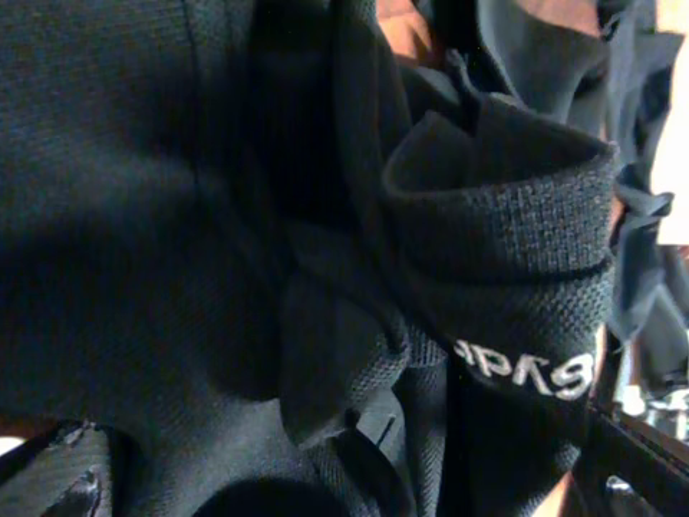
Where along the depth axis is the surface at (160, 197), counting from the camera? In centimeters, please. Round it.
10
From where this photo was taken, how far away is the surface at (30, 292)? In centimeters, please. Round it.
9
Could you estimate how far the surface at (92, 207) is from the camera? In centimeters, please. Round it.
9
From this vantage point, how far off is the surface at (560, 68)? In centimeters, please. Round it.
25
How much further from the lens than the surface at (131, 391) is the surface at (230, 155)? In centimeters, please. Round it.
2
